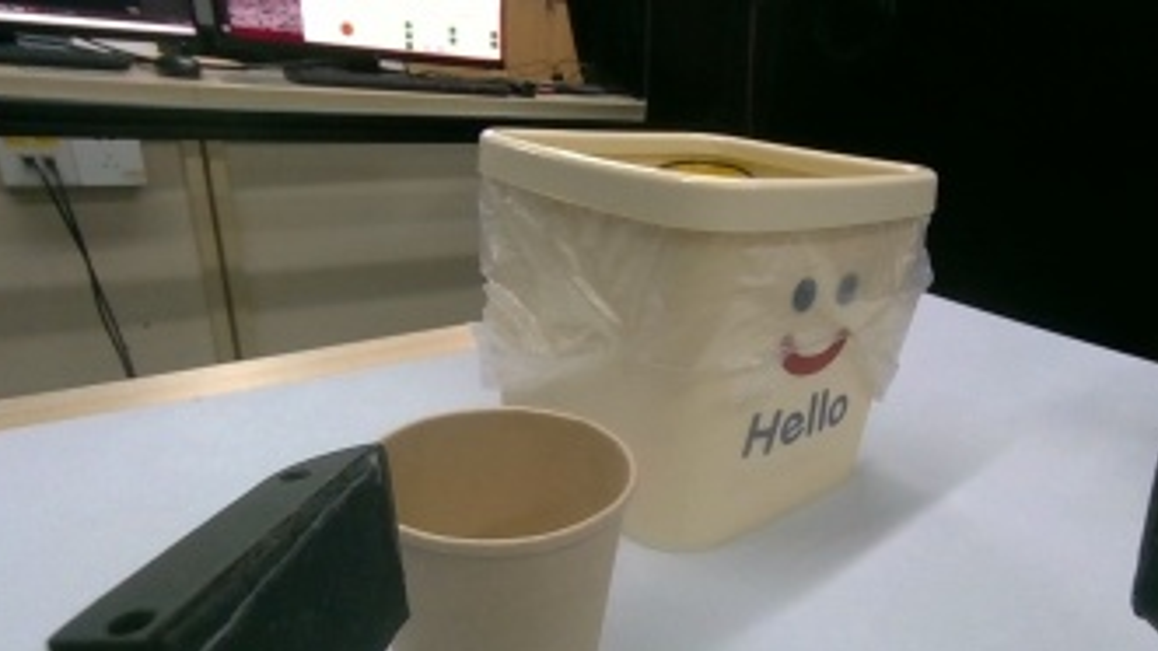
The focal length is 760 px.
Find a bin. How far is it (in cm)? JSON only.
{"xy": [704, 260], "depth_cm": 25.0}
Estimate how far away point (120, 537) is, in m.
0.285
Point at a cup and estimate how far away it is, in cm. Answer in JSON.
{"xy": [509, 477], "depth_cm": 23.6}
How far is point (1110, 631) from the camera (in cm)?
29.0
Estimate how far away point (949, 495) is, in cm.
37.4
